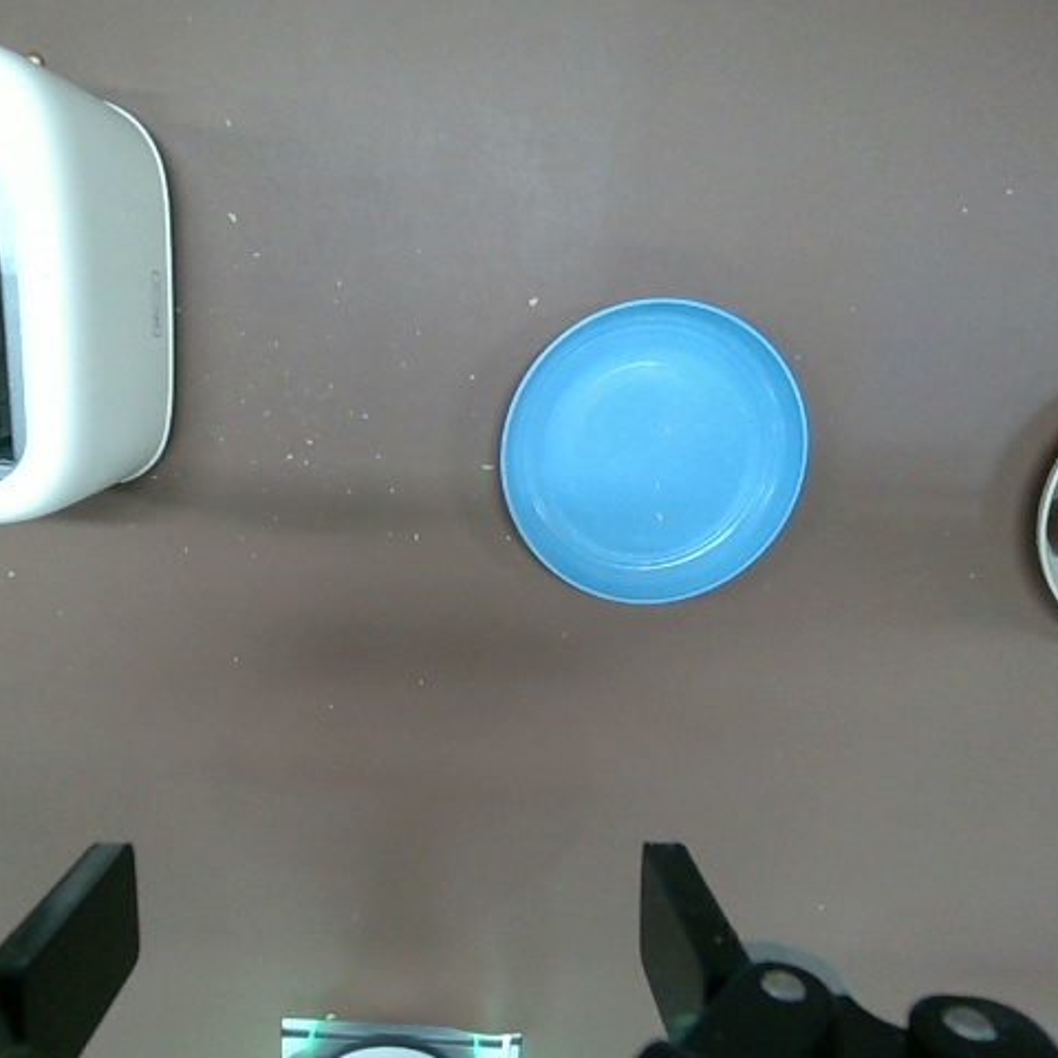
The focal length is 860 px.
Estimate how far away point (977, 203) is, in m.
0.534
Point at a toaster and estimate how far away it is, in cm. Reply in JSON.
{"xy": [29, 188], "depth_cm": 37.9}
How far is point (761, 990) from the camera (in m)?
0.103
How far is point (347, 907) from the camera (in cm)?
66.3
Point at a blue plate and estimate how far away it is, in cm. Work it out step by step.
Position in the image: (655, 441)
Edge pixels: (501, 451), (807, 451)
Span in the image = 807 - 501 = 306 px
Actual span ≈ 19.8 cm
Depth = focal length × actual span / span in the image = 860 × 19.8 / 306 = 55.6 cm
